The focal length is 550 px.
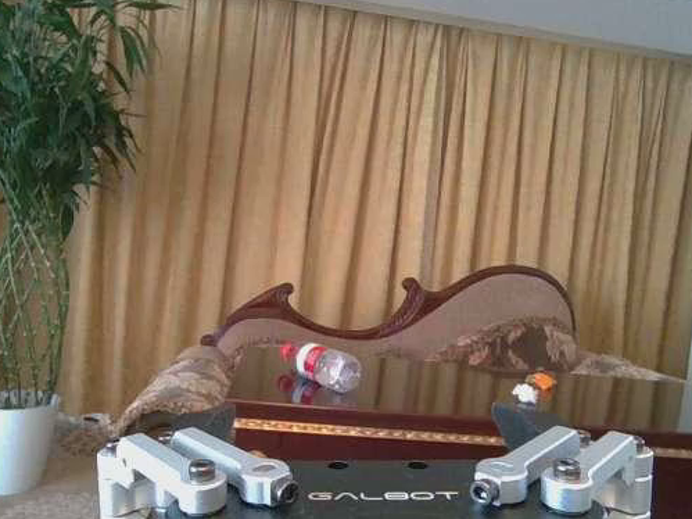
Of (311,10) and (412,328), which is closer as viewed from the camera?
(412,328)

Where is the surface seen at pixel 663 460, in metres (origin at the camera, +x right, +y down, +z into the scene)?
(0.514, 0.324, 0.871)

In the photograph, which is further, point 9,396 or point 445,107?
point 445,107

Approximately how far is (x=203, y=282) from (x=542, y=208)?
194.6cm

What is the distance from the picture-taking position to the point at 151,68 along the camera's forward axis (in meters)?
2.828

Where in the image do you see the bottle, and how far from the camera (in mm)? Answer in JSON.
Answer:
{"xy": [325, 364], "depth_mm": 916}

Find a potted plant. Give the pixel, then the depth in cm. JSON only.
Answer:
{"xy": [24, 224], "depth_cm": 208.5}

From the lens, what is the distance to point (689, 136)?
10.669 ft

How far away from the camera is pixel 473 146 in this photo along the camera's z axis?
307.1 cm

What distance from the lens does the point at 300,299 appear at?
9.544 feet

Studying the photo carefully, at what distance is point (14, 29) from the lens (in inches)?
81.04

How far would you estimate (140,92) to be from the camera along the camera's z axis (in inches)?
111.05

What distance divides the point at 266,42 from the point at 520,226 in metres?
1.712

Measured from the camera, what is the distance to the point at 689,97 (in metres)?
3.260

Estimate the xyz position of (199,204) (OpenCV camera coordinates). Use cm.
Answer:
(-76.9, -28.4, 286.6)

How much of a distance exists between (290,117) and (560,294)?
5.346 feet

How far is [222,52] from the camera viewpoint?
287.9cm

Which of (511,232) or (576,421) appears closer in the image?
(576,421)

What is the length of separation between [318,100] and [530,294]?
147.7 cm
